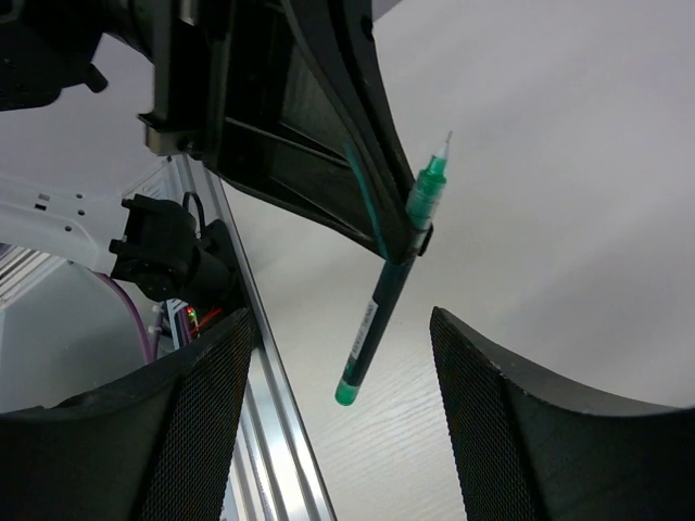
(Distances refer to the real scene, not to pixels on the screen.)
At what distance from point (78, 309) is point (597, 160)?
2.299 ft

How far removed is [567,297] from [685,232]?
0.325 ft

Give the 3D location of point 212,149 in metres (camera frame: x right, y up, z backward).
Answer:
(-0.050, 0.042, -0.157)

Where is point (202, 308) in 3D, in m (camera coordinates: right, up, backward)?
(-0.165, -0.054, -0.489)

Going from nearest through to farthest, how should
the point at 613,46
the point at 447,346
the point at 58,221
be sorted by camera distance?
the point at 447,346 → the point at 58,221 → the point at 613,46

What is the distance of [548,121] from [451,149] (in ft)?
0.320

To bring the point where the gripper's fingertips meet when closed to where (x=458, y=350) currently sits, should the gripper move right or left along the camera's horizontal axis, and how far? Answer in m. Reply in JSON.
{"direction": "right", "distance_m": 0.033}

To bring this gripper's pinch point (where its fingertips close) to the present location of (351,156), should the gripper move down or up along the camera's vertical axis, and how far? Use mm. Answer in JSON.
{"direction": "up", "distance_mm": 55}

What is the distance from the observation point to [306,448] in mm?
388

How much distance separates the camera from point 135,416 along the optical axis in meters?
0.068

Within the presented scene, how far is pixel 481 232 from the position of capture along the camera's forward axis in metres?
0.399

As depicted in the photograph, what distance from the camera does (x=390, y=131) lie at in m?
0.142

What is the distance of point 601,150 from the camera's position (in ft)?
1.250

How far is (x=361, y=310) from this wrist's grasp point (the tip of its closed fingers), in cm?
27.5

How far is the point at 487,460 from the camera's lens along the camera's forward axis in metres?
0.093

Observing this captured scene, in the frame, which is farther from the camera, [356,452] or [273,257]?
[273,257]

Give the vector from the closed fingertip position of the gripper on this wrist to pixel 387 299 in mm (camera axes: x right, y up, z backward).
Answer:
(17, 7, -3)

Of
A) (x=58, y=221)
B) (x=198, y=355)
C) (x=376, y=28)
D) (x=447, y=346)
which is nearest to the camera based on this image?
(x=198, y=355)

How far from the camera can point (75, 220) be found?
366 millimetres

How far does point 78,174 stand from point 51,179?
3.9cm

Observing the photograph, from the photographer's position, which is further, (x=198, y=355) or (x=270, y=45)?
(x=270, y=45)

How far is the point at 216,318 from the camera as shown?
1.594 feet

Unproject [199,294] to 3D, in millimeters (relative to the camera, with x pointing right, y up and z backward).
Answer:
(-160, -36, -465)

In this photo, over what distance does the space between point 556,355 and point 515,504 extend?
28.4cm

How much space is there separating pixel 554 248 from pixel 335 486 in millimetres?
279

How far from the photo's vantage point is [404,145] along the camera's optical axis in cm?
48.7
